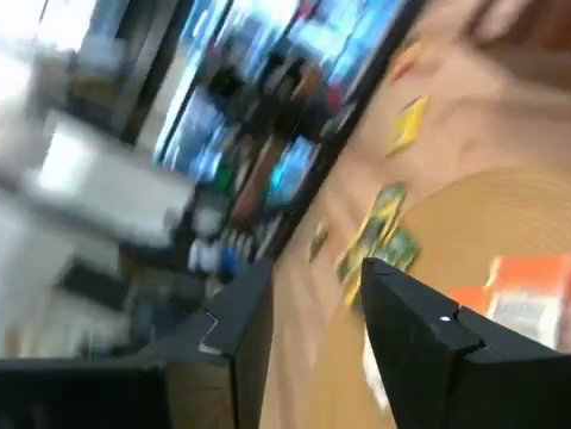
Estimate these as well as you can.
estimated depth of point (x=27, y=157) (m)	2.9
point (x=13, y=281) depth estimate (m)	2.8
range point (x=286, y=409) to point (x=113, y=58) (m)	3.2
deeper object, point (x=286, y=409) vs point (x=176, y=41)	point (x=176, y=41)
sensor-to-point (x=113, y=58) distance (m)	3.0
